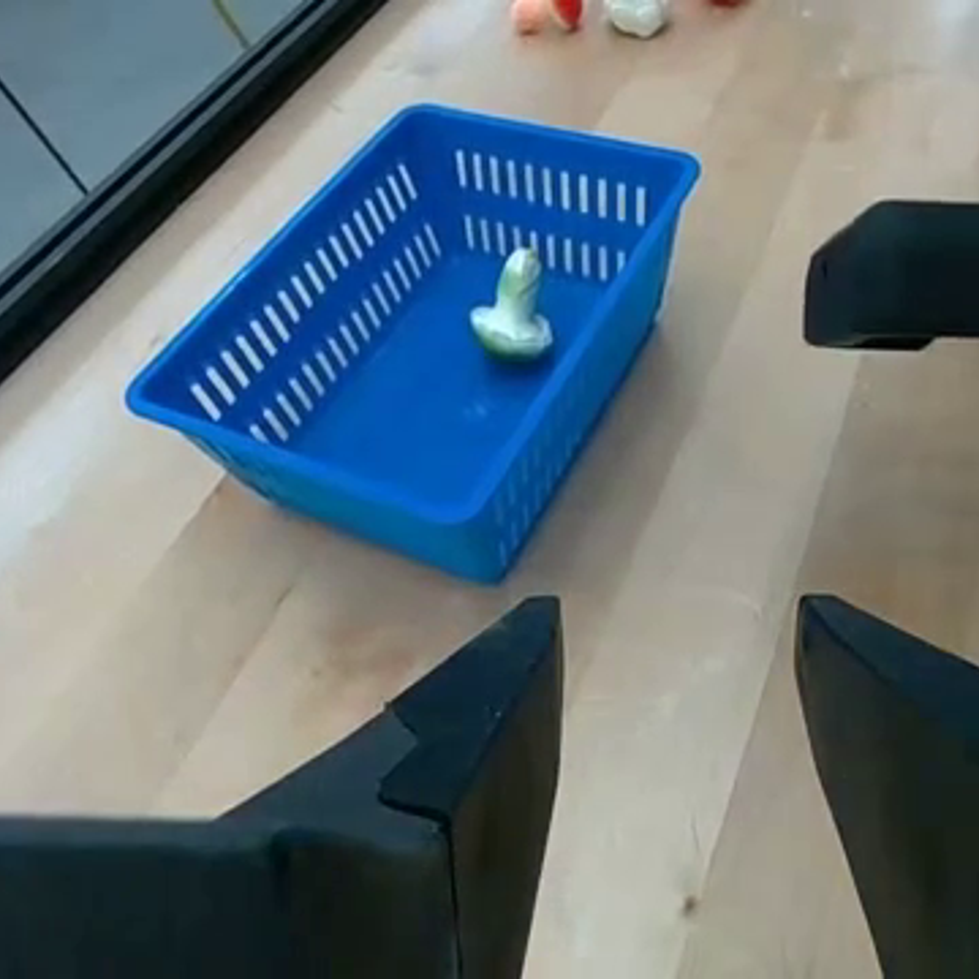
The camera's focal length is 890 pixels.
Must the end effector translate rightward to align with the blue basket at column 330, row 382?
[a] No [b] Yes
Answer: [a]
What's the remaining forward stroke to the blue basket at column 330, row 382?
[a] 12 cm [b] 4 cm [c] 7 cm [d] 20 cm
Answer: [d]
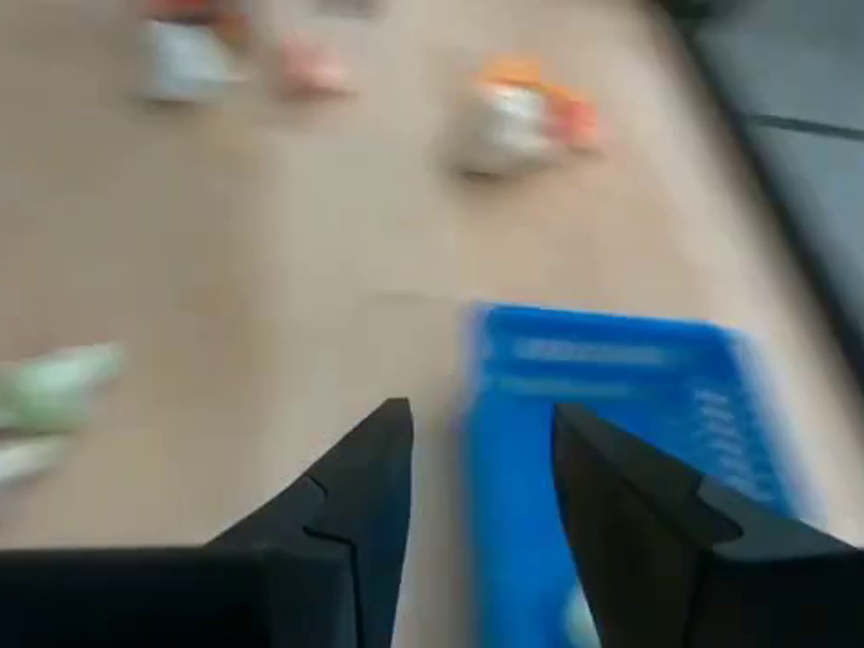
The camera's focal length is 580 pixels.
Must the end effector translate rightward to align with the blue basket at column 654, row 371?
[a] Yes [b] No
Answer: [a]
What's the remaining forward stroke to the blue basket at column 654, row 371?
[a] 25 cm [b] 13 cm
Answer: [b]
